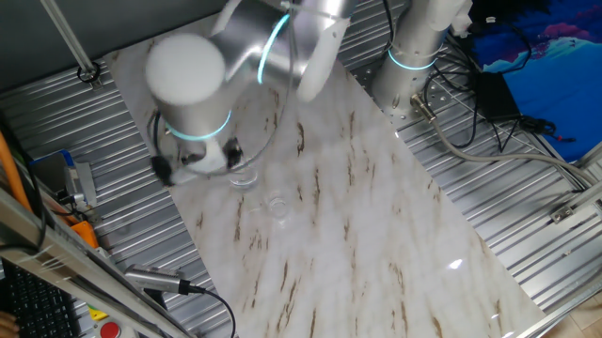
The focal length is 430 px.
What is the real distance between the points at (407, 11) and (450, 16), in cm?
9.2
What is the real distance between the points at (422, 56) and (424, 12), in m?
0.138
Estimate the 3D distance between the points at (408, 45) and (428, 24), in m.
0.079
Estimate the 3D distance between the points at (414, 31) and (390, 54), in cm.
11.6
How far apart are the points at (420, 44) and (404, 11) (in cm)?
8.3
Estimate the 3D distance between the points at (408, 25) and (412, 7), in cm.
4.6
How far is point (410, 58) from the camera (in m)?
1.053
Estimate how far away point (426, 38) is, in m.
0.991
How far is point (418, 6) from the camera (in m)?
0.929
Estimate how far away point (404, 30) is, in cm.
100.1
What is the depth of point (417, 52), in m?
1.030
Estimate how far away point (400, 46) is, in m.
1.042
